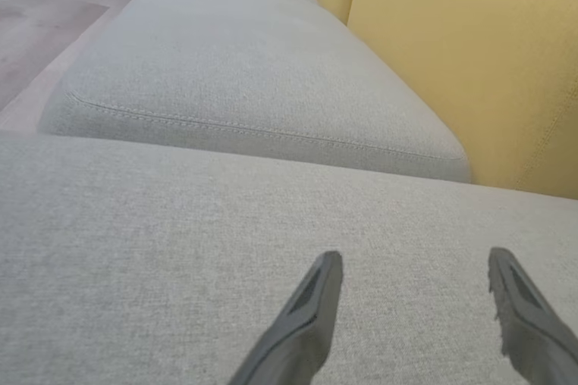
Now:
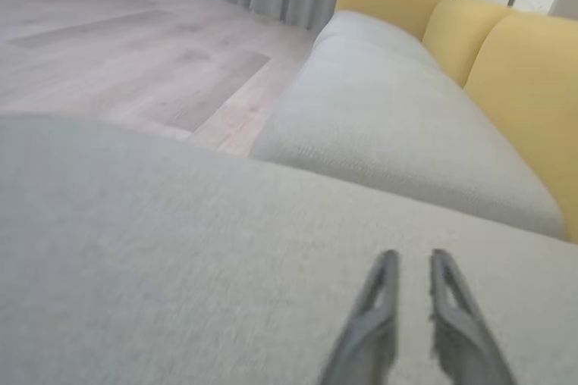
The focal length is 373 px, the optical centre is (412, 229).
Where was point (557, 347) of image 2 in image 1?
[466, 340]
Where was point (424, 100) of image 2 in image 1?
[289, 34]
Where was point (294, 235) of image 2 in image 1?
[11, 251]
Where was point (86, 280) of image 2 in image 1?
out of view
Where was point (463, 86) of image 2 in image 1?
[345, 20]
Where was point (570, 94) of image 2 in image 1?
[459, 14]
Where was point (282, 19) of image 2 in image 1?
out of view
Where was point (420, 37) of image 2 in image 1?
out of view
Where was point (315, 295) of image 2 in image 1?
[25, 365]
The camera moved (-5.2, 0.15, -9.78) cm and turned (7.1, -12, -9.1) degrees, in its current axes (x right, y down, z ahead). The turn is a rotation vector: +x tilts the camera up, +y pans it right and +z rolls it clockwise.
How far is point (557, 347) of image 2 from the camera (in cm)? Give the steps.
In image 1: (466, 340)
Lens distortion: small
Corrected for the turn = (466, 340) rotated by (-7.1, 12, 9.1) degrees = (530, 414)
Disparity in y = 414 - 347 = 67 px
Pixels from centre = 414 - 229 = 185 px
Depth = (focal length * move down - pixels from centre * move ahead) / disparity = (373 * 0.15 - 185 * (-9.78)) / 67 = (55.95 - (-1809.3)) / 67 = 1865.25 / 67 = 27.8 cm
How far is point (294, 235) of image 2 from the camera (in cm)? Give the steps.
In image 1: (11, 251)
Lens distortion: too large to triangulate
Depth by eye ~ 28.7 cm
